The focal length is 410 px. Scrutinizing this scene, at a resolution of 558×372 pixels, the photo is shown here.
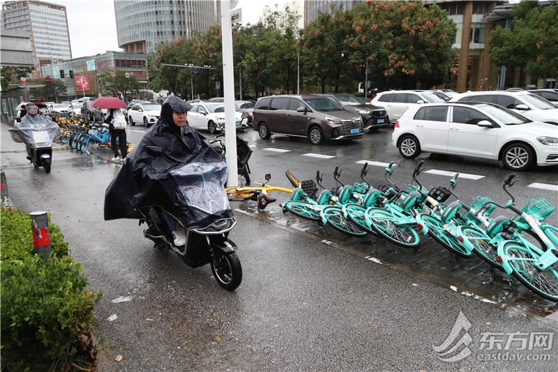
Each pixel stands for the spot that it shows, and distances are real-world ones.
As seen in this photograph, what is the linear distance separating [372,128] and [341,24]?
52.1 feet

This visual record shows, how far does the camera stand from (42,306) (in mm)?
2445

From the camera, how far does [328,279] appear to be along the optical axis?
4.54 meters

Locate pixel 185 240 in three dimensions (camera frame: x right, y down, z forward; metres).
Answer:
(-0.98, 0.57, 4.36)

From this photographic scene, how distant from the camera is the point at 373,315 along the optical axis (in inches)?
149

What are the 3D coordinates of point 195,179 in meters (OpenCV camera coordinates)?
(-0.83, -0.07, 4.14)

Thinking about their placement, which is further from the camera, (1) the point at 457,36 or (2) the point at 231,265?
(1) the point at 457,36

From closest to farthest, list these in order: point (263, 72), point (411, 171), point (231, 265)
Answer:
point (231, 265), point (411, 171), point (263, 72)

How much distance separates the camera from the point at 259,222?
21.8 feet

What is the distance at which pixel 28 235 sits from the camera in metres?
3.46

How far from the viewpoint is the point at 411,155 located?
38.8 ft

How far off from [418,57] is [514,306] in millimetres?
27216

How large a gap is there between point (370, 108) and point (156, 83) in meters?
47.5

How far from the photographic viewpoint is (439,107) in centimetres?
1104

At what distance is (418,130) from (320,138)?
14.4 ft

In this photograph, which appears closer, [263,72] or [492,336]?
[492,336]

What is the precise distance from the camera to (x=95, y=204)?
319 inches

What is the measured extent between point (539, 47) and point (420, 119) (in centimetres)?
2674

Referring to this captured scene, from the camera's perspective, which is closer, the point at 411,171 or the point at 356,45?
the point at 411,171

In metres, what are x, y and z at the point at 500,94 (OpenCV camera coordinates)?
(7.23, -2.98, 13.48)

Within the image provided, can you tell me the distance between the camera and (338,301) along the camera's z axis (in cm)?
406

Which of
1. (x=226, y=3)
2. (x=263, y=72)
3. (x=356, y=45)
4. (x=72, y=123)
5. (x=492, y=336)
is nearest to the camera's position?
(x=492, y=336)

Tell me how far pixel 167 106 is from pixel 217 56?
42037mm
